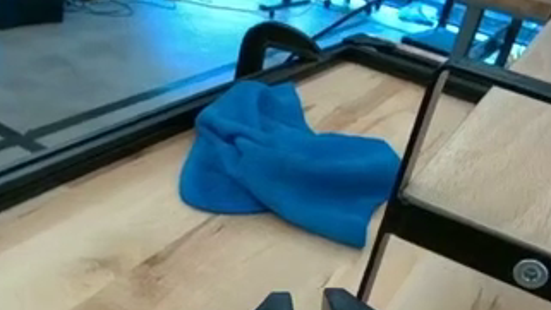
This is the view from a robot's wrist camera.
Has the surface at (481, 2) got more than 80 centimeters of space between it and the camera?

yep

Please report the distance between the lens and the surface at (339, 266).

35.6 centimeters

how far apart the surface at (548, 223) and the surface at (464, 28)

194.7 centimeters

Quick one: depth of the surface at (88, 143)?

41.1 centimeters

how far past the surface at (433, 65) is the surface at (464, 28), depth-wise

116.8 centimeters

Depth to the surface at (548, 223), please.

14.0 centimeters

